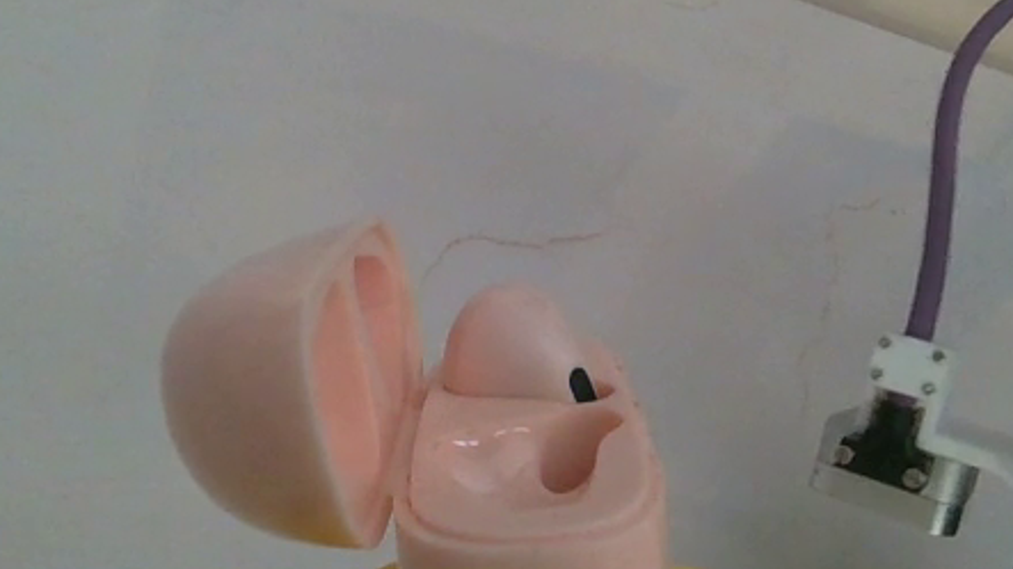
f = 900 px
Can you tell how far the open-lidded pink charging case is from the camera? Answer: 6.5cm or so.
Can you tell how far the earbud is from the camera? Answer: 8.2cm or so.
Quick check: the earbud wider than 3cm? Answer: No
